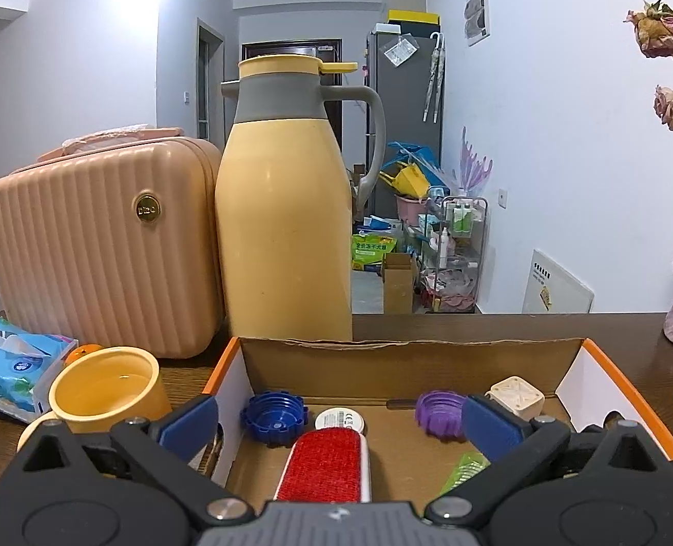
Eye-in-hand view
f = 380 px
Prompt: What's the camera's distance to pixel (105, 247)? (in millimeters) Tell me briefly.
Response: Approximately 333 millimetres.

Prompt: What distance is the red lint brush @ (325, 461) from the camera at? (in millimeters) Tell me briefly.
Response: Maybe 221 millimetres.

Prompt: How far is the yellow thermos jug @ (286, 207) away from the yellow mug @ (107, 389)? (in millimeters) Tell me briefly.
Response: ~227 millimetres

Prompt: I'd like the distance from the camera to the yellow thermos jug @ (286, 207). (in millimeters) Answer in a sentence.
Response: The yellow thermos jug @ (286, 207) sits about 335 millimetres away.

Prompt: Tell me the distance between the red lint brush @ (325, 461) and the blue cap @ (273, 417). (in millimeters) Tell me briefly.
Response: ~85 millimetres

